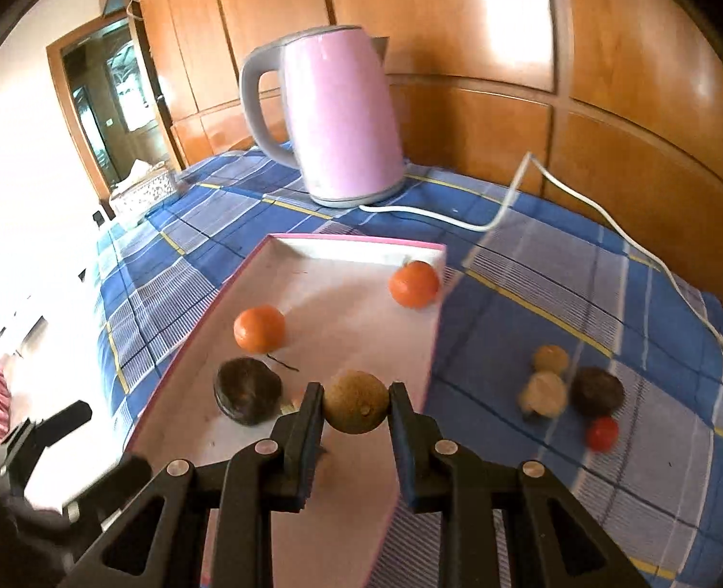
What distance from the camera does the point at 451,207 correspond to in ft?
1.148

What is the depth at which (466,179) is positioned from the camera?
1.290ft

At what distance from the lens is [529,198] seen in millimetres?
348

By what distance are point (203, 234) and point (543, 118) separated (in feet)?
1.727

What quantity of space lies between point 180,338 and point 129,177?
1.745 ft

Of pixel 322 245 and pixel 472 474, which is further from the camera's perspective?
pixel 322 245

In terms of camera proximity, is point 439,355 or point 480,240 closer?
point 439,355

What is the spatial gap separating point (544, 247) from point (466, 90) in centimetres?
25.6

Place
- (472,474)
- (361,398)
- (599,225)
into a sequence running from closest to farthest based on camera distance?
1. (472,474)
2. (361,398)
3. (599,225)

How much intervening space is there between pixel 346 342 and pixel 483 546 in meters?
0.190

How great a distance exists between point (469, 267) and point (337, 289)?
127 millimetres

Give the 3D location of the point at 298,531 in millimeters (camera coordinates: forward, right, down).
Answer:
(129, -37, 138)

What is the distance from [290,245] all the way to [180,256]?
20.7 centimetres

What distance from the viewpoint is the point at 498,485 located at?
60 mm

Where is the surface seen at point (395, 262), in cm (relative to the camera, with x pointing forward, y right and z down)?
(27.3, 3.1, -3.0)

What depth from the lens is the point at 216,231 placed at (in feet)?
1.333

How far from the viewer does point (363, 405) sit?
0.331ft

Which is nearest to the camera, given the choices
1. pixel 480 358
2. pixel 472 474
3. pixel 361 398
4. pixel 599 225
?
pixel 472 474

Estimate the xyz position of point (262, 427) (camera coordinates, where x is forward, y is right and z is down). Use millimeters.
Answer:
(181, -68, 92)

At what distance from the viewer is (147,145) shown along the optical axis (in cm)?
296.9

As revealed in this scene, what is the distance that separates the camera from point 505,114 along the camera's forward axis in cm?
32.5

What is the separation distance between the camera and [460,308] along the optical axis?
9.35 inches

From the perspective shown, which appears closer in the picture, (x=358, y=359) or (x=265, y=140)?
(x=358, y=359)
